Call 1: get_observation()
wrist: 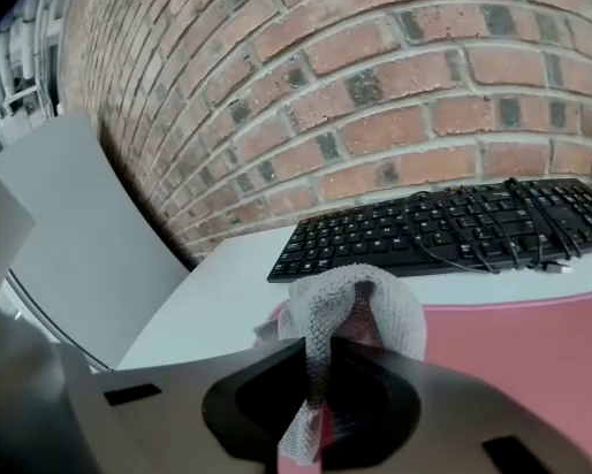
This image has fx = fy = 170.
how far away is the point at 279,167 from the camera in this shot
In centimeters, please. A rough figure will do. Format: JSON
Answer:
{"answer_cm": 29}
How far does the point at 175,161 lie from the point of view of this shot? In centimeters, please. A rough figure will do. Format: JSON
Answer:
{"answer_cm": 40}
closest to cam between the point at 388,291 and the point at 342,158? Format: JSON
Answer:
{"answer": "point at 388,291"}
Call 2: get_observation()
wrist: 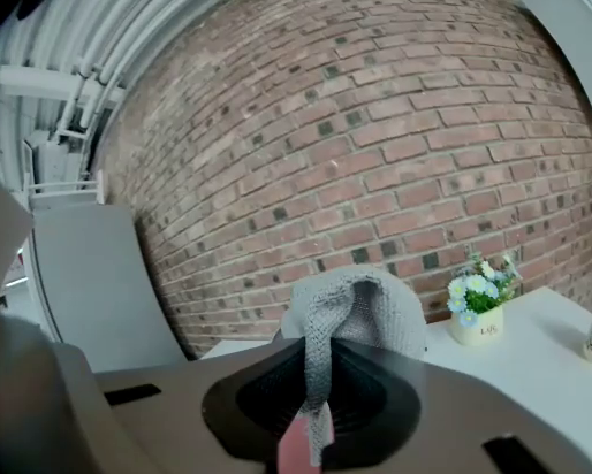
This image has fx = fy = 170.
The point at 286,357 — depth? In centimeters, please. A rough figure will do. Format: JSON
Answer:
{"answer_cm": 7}
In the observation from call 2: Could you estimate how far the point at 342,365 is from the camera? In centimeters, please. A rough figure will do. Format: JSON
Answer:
{"answer_cm": 7}
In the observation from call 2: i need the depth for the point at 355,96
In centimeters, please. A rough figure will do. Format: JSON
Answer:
{"answer_cm": 38}
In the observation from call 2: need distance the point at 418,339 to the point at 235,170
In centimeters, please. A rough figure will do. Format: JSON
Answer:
{"answer_cm": 60}
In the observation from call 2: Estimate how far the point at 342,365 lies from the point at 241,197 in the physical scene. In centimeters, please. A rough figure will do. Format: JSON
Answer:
{"answer_cm": 55}
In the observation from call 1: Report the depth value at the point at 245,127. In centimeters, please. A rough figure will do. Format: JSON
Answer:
{"answer_cm": 27}
